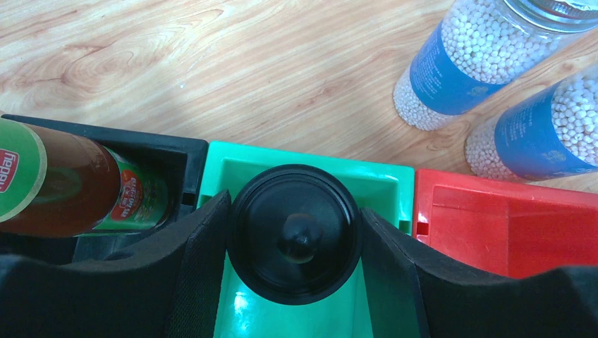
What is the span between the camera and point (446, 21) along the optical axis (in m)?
0.176

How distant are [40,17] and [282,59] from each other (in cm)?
21.8

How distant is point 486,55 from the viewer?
0.529ft

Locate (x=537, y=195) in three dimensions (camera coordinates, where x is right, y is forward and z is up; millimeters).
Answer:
(137, 177, -14)

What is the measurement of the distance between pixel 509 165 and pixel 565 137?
50 mm

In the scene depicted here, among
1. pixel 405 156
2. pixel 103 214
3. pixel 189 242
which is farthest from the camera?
pixel 405 156

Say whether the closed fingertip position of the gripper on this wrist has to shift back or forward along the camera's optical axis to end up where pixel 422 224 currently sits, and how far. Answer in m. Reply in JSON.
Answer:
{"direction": "forward", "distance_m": 0.022}

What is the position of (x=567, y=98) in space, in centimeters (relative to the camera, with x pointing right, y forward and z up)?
(14.5, 16.5, 4.1)

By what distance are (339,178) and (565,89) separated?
0.448 feet

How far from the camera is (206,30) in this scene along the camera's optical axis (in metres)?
0.273

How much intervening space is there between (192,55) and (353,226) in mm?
223

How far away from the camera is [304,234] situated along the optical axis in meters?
0.107

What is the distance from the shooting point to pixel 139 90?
0.855 feet

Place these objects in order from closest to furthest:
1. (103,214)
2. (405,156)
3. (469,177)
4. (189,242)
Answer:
1. (189,242)
2. (103,214)
3. (469,177)
4. (405,156)

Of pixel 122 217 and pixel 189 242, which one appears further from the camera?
pixel 122 217

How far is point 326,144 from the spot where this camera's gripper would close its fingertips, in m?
0.120

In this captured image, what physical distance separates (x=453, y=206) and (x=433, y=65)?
11.2cm

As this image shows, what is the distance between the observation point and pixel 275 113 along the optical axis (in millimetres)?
262

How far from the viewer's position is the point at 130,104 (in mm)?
258

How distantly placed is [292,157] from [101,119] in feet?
0.611

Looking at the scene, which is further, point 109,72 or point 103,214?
point 109,72

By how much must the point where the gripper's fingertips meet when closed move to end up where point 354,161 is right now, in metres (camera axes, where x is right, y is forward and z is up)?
(0.030, 0.027, 0.025)

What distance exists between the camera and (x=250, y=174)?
0.615 feet

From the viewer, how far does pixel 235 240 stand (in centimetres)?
12.8

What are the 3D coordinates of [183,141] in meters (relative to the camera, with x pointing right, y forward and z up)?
(-0.069, 0.174, 0.017)

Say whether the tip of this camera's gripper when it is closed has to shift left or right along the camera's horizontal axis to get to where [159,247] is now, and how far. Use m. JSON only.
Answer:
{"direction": "left", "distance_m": 0.035}

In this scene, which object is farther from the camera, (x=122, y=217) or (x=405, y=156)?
(x=405, y=156)
